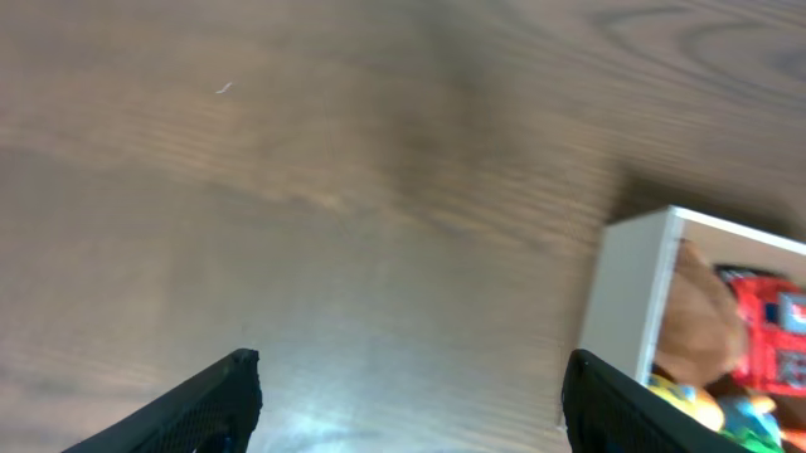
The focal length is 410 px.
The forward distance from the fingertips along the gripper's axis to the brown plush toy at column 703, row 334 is 153 mm.
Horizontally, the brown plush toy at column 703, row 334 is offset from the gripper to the right.
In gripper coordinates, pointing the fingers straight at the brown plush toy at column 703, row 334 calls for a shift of 210 mm to the right and 122 mm down.
